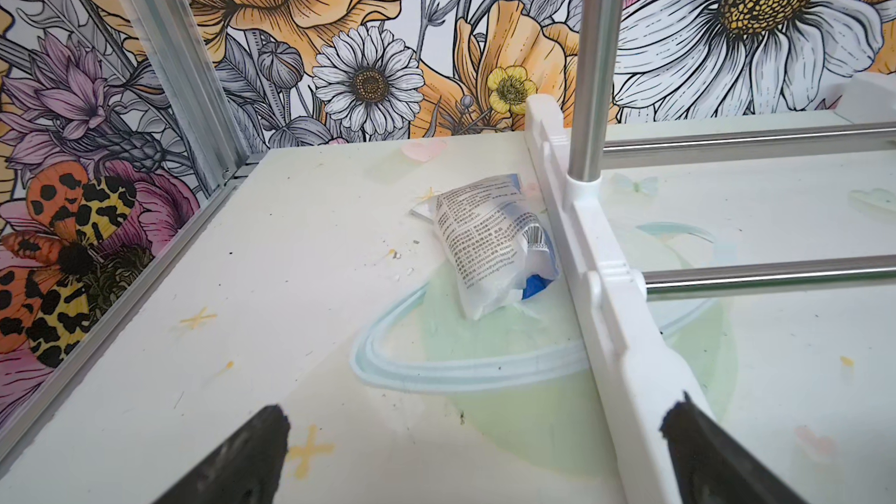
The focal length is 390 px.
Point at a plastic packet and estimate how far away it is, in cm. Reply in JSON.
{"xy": [495, 240], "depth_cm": 26.8}
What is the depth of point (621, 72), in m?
0.467
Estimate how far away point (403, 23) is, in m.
0.427
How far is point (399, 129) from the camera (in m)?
0.494
